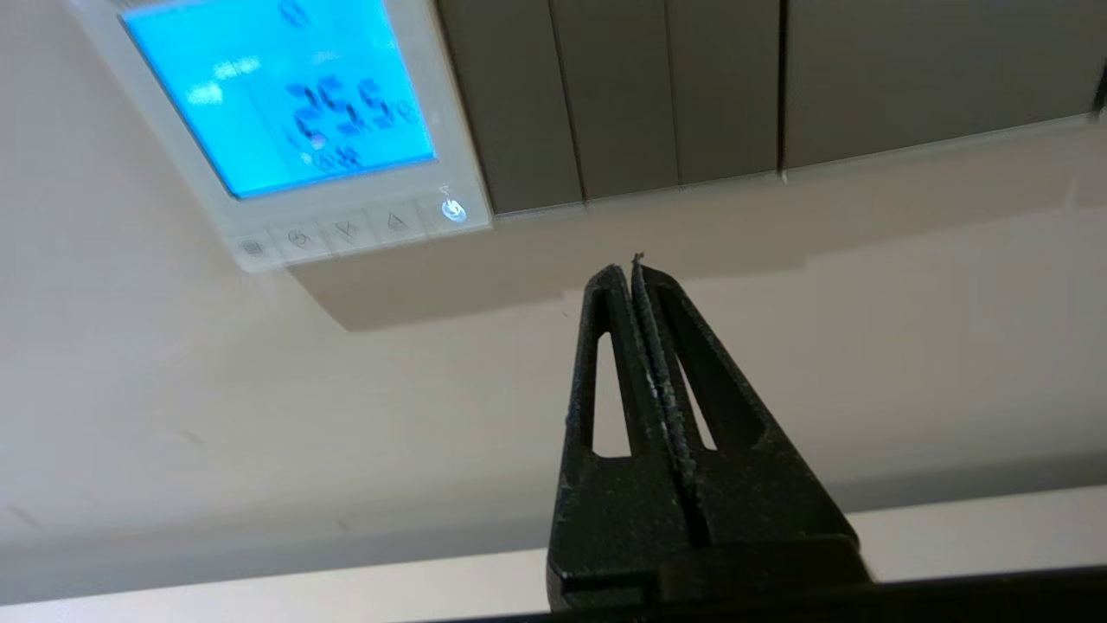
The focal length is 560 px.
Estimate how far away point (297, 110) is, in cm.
14.3
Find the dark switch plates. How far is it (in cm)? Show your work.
Location: (623, 86)
Opposite edges: (466, 106), (776, 106)
Span in the image = 776 - 466 = 310 px
Actual span: about 8.1 cm
Distance = focal length * actual span / span in the image = 560 * 8.1 / 310 = 14.6 cm
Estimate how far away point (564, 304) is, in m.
0.202
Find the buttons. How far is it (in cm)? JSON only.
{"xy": [347, 231], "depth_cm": 16.4}
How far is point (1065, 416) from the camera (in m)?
0.249
